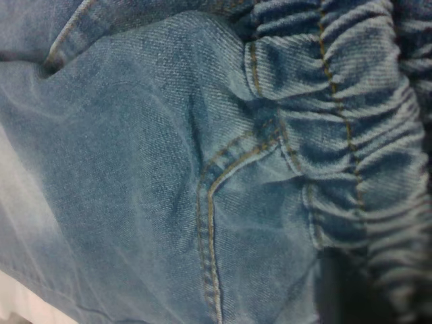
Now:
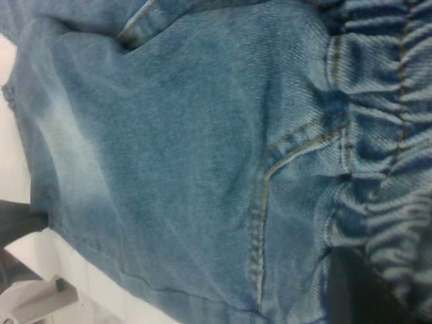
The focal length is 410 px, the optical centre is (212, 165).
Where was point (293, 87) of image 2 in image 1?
[216, 101]
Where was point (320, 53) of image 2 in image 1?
[237, 62]
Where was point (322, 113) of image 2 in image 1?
[252, 124]
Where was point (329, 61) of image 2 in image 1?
[247, 69]
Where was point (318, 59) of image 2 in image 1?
[236, 68]
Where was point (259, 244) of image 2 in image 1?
[212, 263]
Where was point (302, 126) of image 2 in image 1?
[235, 140]
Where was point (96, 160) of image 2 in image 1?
[39, 192]
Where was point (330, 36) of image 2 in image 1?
[244, 43]
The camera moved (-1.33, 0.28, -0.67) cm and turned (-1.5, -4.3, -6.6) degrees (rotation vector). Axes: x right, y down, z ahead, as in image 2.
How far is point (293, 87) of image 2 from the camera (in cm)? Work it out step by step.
Same point in image 1: (216, 101)
Lens distortion: small
Without the rotation = (216, 101) rotated by (1.5, 4.3, 6.6) degrees = (255, 92)
Parallax in x = 255 - 293 = -38 px
Pixels from centre = 255 - 212 = 43 px
Depth = (focal length * move right - pixels from centre * move ahead) / parallax = (410 * (-1.33) - 43 * (-0.67)) / (-38) = (-545.3 - (-28.81)) / (-38) = -516.49 / (-38) = 13.6 cm
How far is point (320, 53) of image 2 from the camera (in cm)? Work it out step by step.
Same point in image 1: (237, 62)
Lens distortion: small
Without the rotation = (237, 62) rotated by (1.5, 4.3, 6.6) degrees = (281, 55)
Parallax in x = 281 - 320 = -39 px
Pixels from centre = 281 - 212 = 69 px
Depth = (focal length * move right - pixels from centre * move ahead) / parallax = (410 * (-1.33) - 69 * (-0.67)) / (-39) = (-545.3 - (-46.23)) / (-39) = -499.07 / (-39) = 12.8 cm
